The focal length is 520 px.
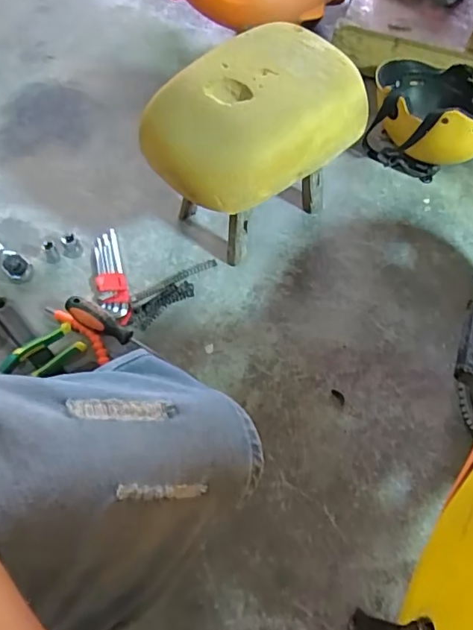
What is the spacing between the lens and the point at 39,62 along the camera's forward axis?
1.078 m

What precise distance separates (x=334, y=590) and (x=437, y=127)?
0.730 metres

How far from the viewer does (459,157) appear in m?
0.923

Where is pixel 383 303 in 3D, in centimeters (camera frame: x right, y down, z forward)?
(24.5, -2.0, 85.8)

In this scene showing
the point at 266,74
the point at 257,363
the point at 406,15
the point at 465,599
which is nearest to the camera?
the point at 465,599

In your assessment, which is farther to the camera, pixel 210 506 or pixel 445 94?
pixel 445 94

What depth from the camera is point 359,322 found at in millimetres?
841

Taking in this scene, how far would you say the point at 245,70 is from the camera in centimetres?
68.3

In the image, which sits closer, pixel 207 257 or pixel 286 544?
pixel 286 544

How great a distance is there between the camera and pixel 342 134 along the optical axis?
2.374 feet

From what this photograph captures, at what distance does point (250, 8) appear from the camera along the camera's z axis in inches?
44.40

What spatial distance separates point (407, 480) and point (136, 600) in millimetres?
446

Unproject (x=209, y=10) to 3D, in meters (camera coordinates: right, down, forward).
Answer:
(-0.065, -0.719, 1.154)

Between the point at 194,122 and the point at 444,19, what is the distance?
74.3 centimetres

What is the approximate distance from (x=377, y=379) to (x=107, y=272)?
474mm

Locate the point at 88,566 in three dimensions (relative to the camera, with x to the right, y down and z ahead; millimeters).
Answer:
(-107, 181, 408)

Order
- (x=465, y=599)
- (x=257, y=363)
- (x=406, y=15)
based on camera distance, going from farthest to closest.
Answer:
(x=406, y=15), (x=257, y=363), (x=465, y=599)

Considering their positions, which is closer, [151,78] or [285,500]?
[285,500]

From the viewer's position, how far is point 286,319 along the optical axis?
83.8 centimetres

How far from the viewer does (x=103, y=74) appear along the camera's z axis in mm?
1130

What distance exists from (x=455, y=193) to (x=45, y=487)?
0.895 metres

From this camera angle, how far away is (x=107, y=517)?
1.327 feet

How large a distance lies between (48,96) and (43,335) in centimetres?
56.7
